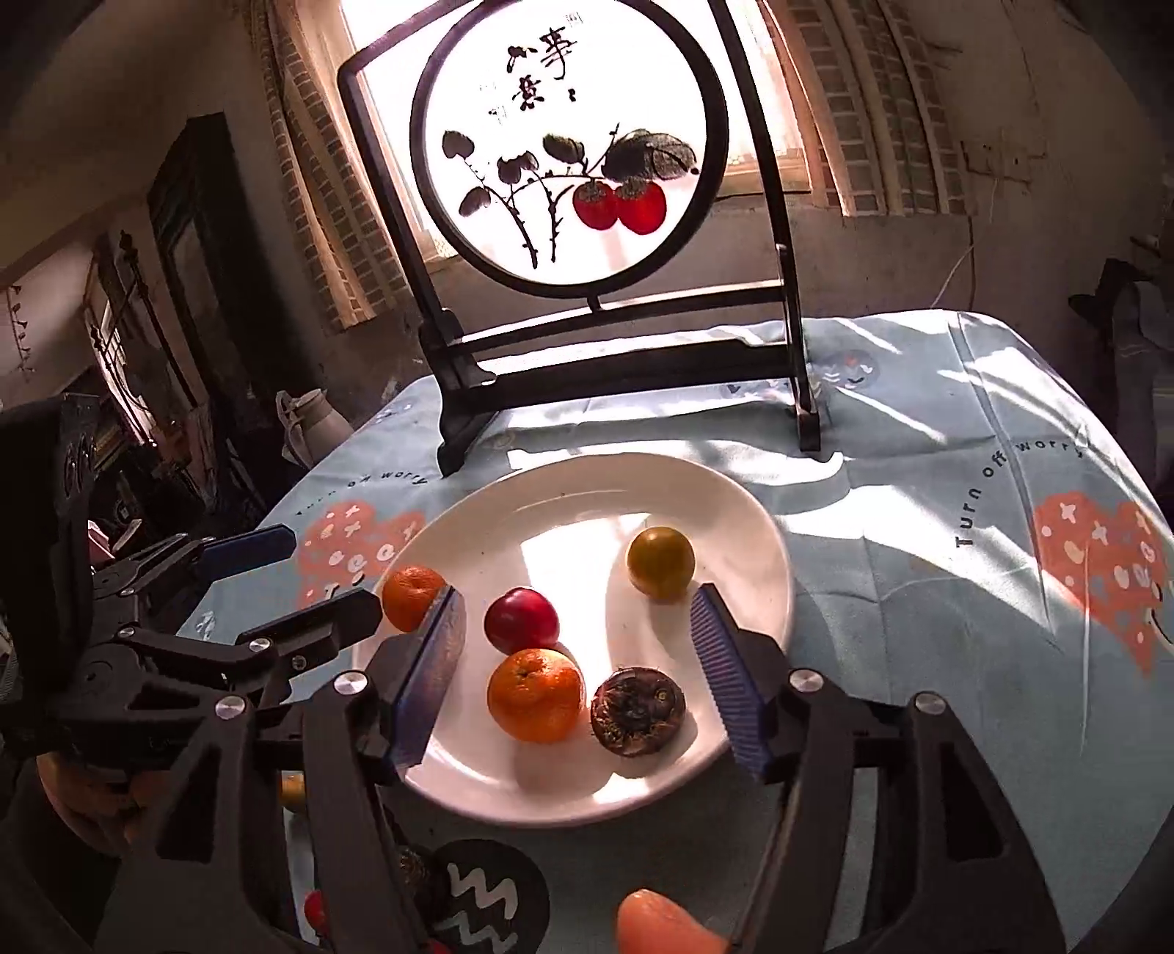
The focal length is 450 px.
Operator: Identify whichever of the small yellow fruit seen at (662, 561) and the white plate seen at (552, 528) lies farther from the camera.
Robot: I'd go with the white plate.
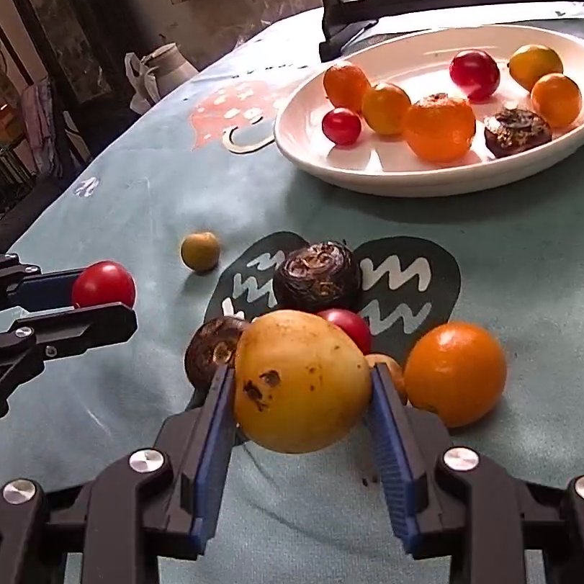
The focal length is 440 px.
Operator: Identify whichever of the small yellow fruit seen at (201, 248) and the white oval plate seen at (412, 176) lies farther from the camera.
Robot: I'd go with the small yellow fruit.
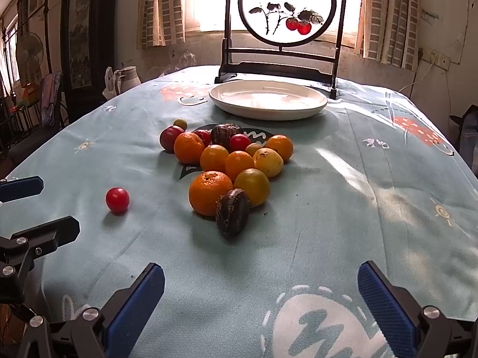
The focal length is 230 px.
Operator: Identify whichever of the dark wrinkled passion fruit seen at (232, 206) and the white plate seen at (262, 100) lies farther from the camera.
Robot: I'd go with the white plate.
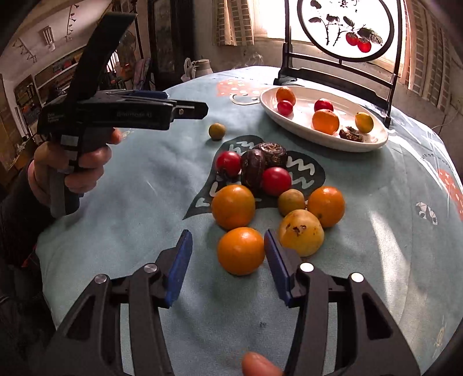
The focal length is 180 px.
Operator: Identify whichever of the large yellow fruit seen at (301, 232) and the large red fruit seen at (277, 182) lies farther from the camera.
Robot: I'd go with the large red fruit.
